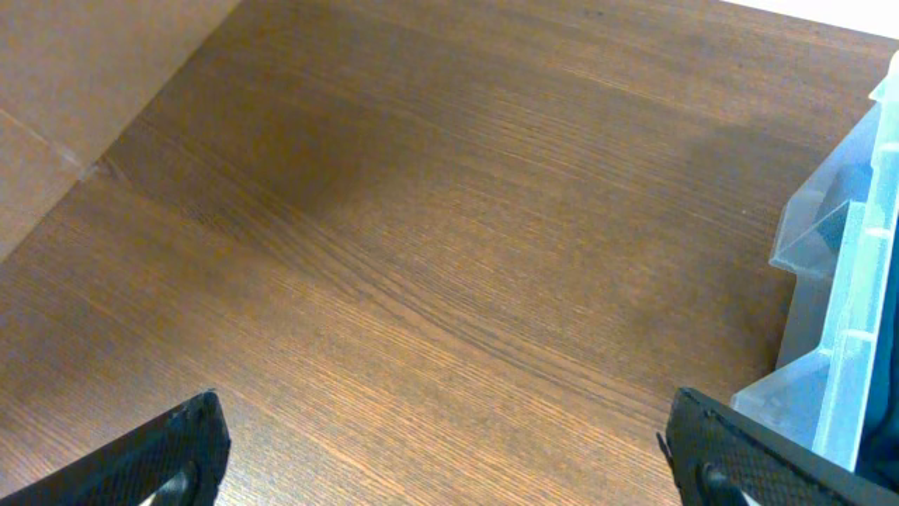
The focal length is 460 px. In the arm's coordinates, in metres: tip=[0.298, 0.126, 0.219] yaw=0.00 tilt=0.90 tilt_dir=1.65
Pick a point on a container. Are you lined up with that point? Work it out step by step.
Container: at (853, 170)
Where the gripper would land if lowered vertically: (482, 452)
Gap right in the picture ≈ 0.227 m
Gap up in the picture ≈ 0.153 m
Picture right, in the arm's axes = (cos(yaw), sin(yaw)) = (cos(0.00), sin(0.00)) = (1.000, 0.000)
Picture up, in the arm's axes = (-sin(yaw), cos(yaw)) = (0.000, 1.000)
Move = gap right · picture right + gap up · picture up = 0.227 · (1.000, 0.000) + 0.153 · (0.000, 1.000) = (0.227, 0.153) m
Target = tip + move = (0.298, 0.126) + (0.227, 0.153) = (0.525, 0.279) m
Length of the move = √(0.227² + 0.153²) = 0.274 m
Lined up (within 0.02 m)? 0.274 ≥ 0.02, so no
